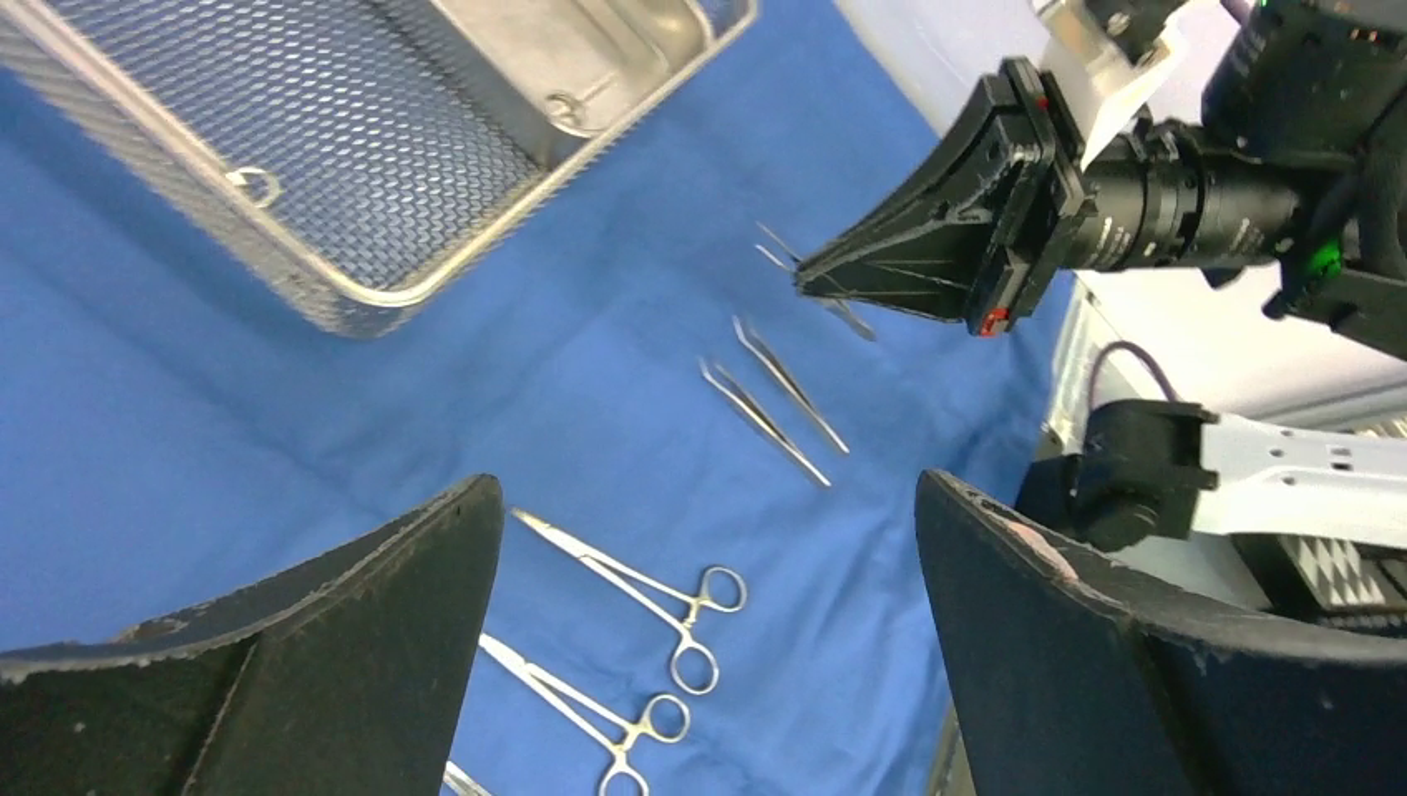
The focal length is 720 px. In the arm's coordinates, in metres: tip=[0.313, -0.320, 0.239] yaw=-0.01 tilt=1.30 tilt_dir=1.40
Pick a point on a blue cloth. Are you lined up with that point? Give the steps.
Blue cloth: at (221, 438)
Going straight down, the gripper lands at: (467, 596)
Offset right in the image: about -0.108 m
Offset up in the image: about 0.058 m
Image right, in the arm's axes = (cos(yaw), sin(yaw)) = (cos(-0.01), sin(-0.01)) = (1.000, -0.010)
Image up, in the arm's axes = (-sin(yaw), cos(yaw)) = (0.010, 1.000)
Move = offset right * image right + offset up * image up = -0.108 * (1.000, -0.010) + 0.058 * (0.010, 1.000) = (-0.107, 0.059) m
New position = tip + move = (0.313, -0.320) + (-0.107, 0.059) = (0.206, -0.261) m
Length of the move = sqrt((-0.107)^2 + 0.059^2) = 0.122 m
Lined up (within 0.02 m)? 0.122 >= 0.02, so no
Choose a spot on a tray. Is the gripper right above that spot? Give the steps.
Tray: at (359, 131)
Going straight down, the gripper lands at: (467, 596)
Offset right in the image: about -0.082 m
Offset up in the image: about 0.223 m
Image right, in the arm's axes = (cos(yaw), sin(yaw)) = (cos(-0.01), sin(-0.01)) = (1.000, -0.010)
Image up, in the arm's axes = (-sin(yaw), cos(yaw)) = (0.010, 1.000)
Move = offset right * image right + offset up * image up = -0.082 * (1.000, -0.010) + 0.223 * (0.010, 1.000) = (-0.080, 0.224) m
New position = tip + move = (0.313, -0.320) + (-0.080, 0.224) = (0.233, -0.096) m
Length of the move = sqrt((-0.080)^2 + 0.224^2) = 0.238 m
Lined up (within 0.02 m)? 0.238 >= 0.02, so no
